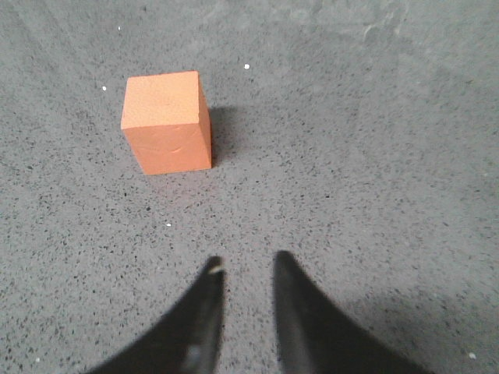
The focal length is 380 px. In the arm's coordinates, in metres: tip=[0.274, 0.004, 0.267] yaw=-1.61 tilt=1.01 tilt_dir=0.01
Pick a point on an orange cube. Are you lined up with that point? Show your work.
Orange cube: pixel (165, 120)
Where the gripper would land if lowered vertically: below the picture
Offset right in the picture ≈ -0.074 m
Offset up in the picture ≈ 0.168 m
Picture right, in the arm's axes = (cos(yaw), sin(yaw)) = (cos(-1.61), sin(-1.61)) = (-0.039, -0.999)
Picture up, in the arm's axes = (-sin(yaw), cos(yaw)) = (0.999, -0.039)
Move = offset right · picture right + offset up · picture up = -0.074 · (-0.039, -0.999) + 0.168 · (0.999, -0.039) = (0.171, 0.067) m
Goal = tip + move = (0.274, 0.004) + (0.171, 0.067) = (0.445, 0.071) m
Distance to move = √(0.171² + 0.067²) = 0.184 m
Lined up (within 0.02 m)? 0.184 ≥ 0.02, so no
